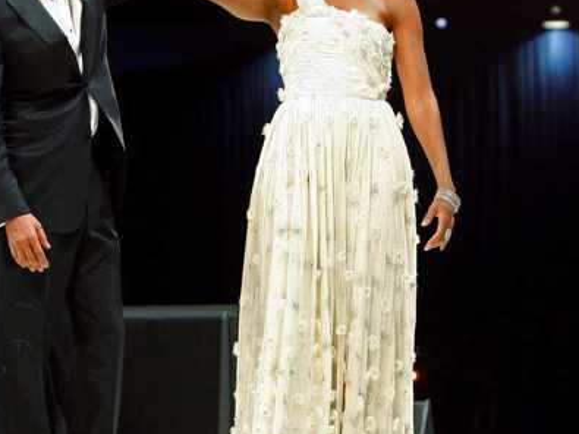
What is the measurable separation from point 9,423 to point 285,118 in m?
0.88

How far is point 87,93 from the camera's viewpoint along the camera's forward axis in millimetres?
7085

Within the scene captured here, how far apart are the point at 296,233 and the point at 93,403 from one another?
581mm

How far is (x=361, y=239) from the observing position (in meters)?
6.96

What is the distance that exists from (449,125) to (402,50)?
1707 centimetres

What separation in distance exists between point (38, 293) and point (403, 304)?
787 mm

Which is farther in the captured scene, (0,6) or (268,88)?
(268,88)

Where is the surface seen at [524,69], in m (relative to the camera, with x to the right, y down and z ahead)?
(1.71, -1.08, 24.14)

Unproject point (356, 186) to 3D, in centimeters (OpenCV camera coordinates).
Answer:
(14, -6, 699)

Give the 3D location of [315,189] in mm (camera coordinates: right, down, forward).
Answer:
(56, -57, 6973)

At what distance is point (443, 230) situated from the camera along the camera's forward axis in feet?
23.4

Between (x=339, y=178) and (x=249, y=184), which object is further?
(x=249, y=184)

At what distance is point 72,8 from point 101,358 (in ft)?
2.52

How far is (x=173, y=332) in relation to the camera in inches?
447

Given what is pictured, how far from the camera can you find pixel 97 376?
7.06 metres

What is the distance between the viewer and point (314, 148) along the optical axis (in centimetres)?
697

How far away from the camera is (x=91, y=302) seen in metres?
7.07

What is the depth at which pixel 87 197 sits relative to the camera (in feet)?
23.0

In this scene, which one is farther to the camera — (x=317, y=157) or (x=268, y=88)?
(x=268, y=88)

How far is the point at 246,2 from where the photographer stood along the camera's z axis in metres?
7.11

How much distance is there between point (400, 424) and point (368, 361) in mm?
191
